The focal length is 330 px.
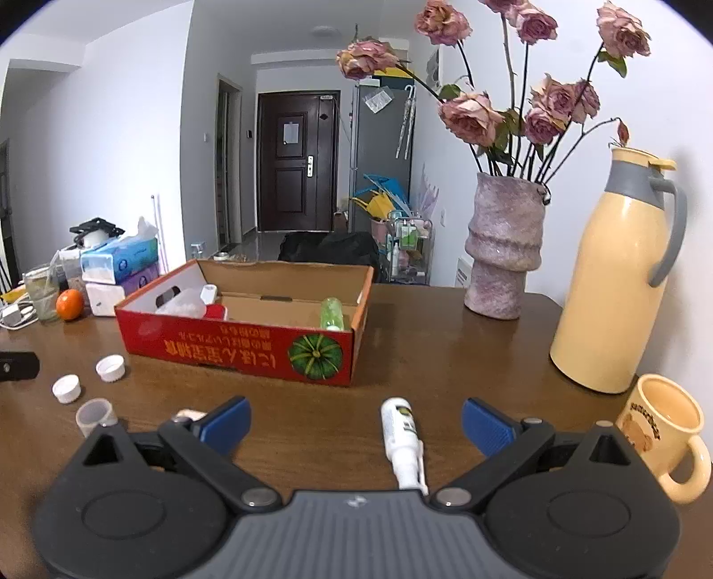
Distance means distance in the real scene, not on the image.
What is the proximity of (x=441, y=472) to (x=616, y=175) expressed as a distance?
40.4 centimetres

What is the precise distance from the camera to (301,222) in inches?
187.95

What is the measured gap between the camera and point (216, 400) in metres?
0.331

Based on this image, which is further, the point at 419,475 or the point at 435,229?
the point at 435,229

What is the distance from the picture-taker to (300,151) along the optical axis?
14.124 feet

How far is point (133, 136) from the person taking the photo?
2.099 meters

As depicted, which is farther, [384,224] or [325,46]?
[325,46]

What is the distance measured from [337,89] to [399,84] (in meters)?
1.846

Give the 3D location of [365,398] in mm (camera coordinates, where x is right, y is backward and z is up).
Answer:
(8, -352, -83)

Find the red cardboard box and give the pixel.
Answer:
[240, 344]

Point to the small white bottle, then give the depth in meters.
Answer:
(401,438), 0.264 meters

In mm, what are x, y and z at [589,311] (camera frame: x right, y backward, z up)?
(295, -348, 13)

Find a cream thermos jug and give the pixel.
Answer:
[619, 275]

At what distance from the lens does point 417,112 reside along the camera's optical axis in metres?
2.488

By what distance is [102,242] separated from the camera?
509mm

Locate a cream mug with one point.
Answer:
(664, 427)

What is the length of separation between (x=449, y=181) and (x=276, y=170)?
3.500 metres

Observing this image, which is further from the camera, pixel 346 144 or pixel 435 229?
pixel 346 144

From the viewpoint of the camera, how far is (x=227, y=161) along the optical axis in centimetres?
360.4

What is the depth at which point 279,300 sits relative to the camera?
1.892ft

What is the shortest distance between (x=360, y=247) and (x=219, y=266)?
1.129 meters
